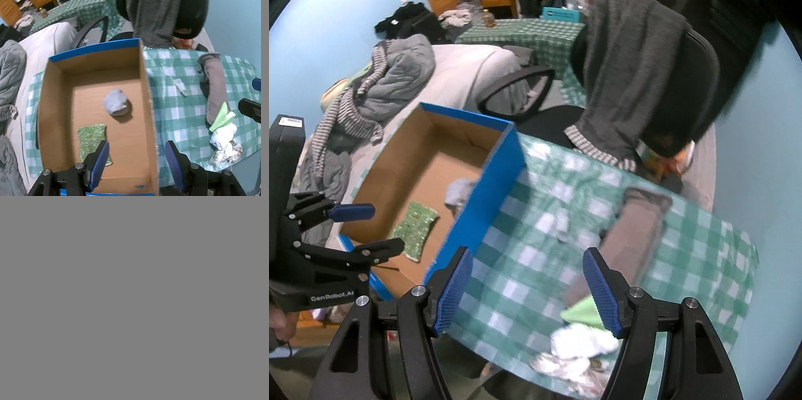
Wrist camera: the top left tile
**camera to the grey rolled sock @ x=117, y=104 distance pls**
Approximately 251 mm.

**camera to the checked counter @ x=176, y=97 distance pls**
Approximately 302 mm.

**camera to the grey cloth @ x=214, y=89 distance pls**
Approximately 241 mm.

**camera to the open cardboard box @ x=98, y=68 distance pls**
Approximately 297 mm.

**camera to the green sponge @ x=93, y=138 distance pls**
Approximately 272 mm.

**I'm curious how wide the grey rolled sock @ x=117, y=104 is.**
Approximately 55 mm.

